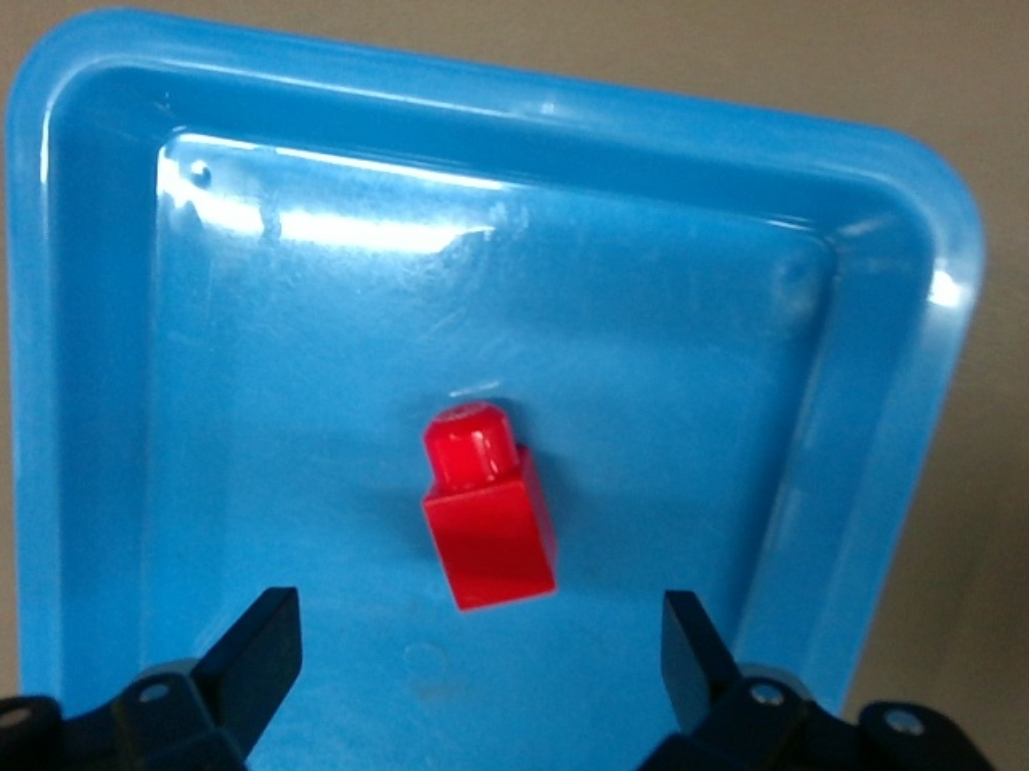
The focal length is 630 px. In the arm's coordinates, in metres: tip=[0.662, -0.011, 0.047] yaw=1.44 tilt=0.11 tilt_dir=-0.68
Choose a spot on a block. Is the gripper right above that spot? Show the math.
Block: at (484, 511)
Spot straight below the gripper: (490, 584)
Offset right in the image ≈ -0.001 m
Offset up in the image ≈ 0.023 m
Image right, in the arm's axes = (cos(yaw), sin(yaw)) = (cos(1.44), sin(1.44)) = (0.130, 0.991)
Image up, in the arm's axes = (-sin(yaw), cos(yaw)) = (-0.991, 0.130)
Move = offset right * image right + offset up * image up = -0.001 * (0.130, 0.991) + 0.023 * (-0.991, 0.130) = (-0.023, 0.002) m
Goal = tip + move = (0.662, -0.011) + (-0.023, 0.002) = (0.639, -0.009) m
Distance to move = sqrt((-0.023)^2 + 0.002^2) = 0.023 m
Lined up (within 0.02 m)? 0.023 >= 0.02, so no
